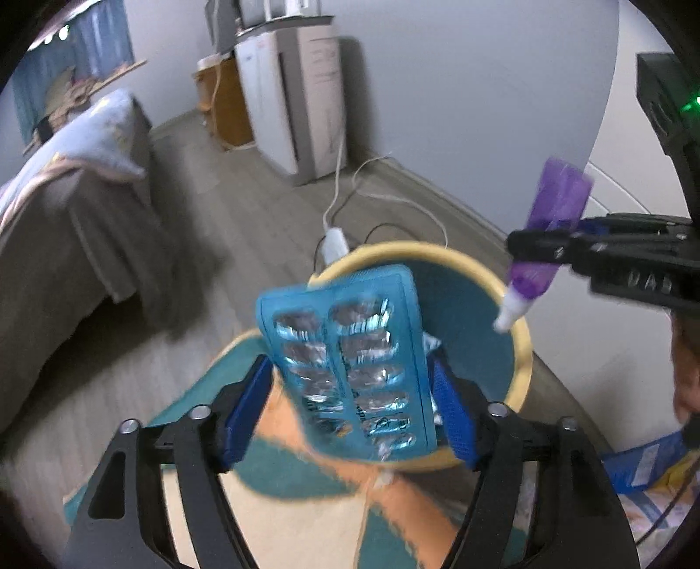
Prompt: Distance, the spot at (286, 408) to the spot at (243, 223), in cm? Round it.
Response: 70 cm

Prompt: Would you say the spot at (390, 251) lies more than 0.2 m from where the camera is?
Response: Yes

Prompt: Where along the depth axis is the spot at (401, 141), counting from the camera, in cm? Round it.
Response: 74 cm

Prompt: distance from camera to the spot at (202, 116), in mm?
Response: 1929 mm

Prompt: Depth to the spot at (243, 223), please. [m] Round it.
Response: 0.79 m

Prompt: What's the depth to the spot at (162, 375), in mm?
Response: 501 mm

